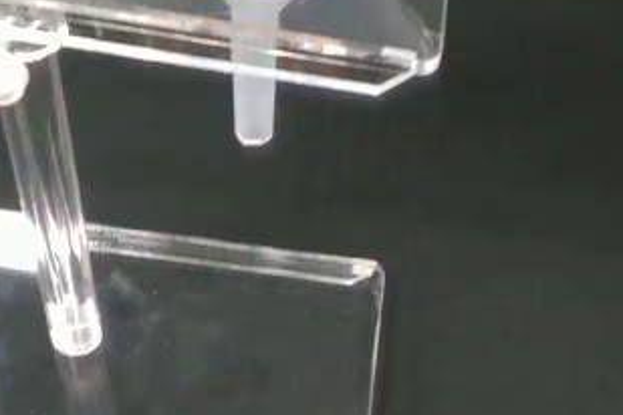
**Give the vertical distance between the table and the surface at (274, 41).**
Measured up from the table, the surface at (274, 41) is at 18.3 centimeters.

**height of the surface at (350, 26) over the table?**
Measured up from the table, the surface at (350, 26) is at 18.5 centimeters.

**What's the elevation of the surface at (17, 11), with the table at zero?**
Measured up from the table, the surface at (17, 11) is at 18.0 centimeters.

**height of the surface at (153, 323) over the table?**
Measured up from the table, the surface at (153, 323) is at 0.0 centimeters.

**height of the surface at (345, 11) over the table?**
The surface at (345, 11) is 18.5 centimeters above the table.

